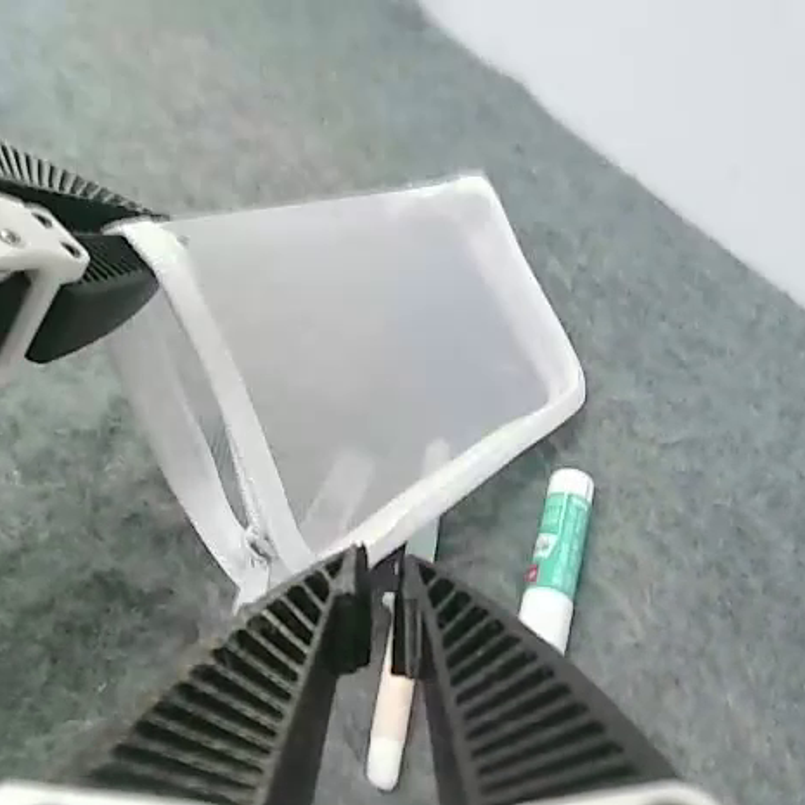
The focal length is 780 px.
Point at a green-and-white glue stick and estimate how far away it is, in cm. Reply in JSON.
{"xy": [558, 549], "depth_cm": 33.8}
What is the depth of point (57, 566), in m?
0.300
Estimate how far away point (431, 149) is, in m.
0.529
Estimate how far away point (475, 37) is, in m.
0.593
